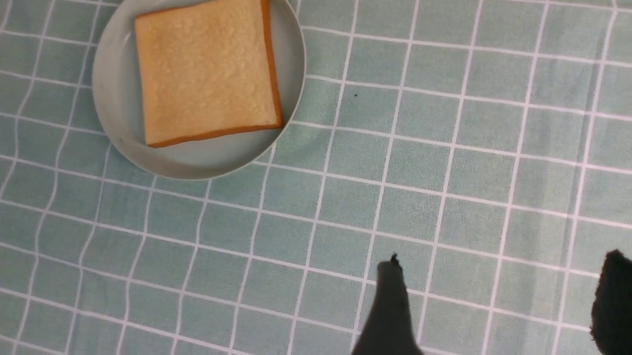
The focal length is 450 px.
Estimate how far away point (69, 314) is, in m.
0.390
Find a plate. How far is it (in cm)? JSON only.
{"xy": [203, 159], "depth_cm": 38.2}
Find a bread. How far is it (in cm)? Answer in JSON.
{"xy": [205, 41], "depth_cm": 36.3}
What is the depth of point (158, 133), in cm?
37.0
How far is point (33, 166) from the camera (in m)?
0.409
